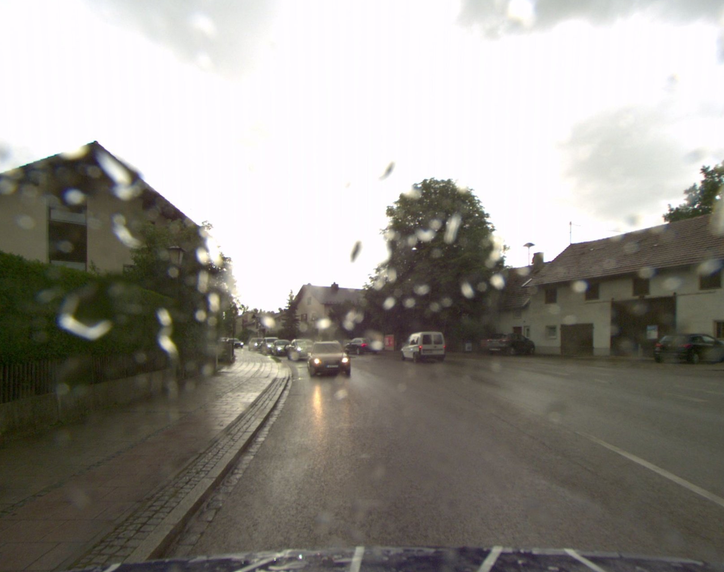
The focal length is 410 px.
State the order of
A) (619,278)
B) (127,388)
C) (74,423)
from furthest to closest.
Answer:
1. (619,278)
2. (127,388)
3. (74,423)

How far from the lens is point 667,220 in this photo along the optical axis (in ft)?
107

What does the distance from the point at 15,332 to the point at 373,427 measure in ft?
18.8

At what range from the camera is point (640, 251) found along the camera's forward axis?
27.2 meters

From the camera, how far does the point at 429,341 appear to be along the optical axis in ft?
70.4

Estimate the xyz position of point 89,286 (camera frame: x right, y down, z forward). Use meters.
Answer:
(-5.28, 0.04, 7.95)

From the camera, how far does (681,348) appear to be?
61.6 feet

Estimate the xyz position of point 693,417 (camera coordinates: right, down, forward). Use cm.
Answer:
(623, 249, 740)

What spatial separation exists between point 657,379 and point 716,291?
1298 centimetres

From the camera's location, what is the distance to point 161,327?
428 inches

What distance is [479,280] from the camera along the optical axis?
110 ft

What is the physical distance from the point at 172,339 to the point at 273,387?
3.41m

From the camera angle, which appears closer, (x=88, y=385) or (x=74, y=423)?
(x=74, y=423)

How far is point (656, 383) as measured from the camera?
12364 millimetres

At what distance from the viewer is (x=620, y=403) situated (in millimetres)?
9129

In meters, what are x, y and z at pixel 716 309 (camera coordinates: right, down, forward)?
(18.85, 1.38, 21.78)

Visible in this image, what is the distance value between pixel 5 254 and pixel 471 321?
96.1ft

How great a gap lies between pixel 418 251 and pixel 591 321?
13496 mm

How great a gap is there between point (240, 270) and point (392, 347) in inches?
1020

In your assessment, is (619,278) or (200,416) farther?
(619,278)

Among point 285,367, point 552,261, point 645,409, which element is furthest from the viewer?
point 552,261

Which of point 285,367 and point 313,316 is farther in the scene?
point 313,316

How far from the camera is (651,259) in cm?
2534
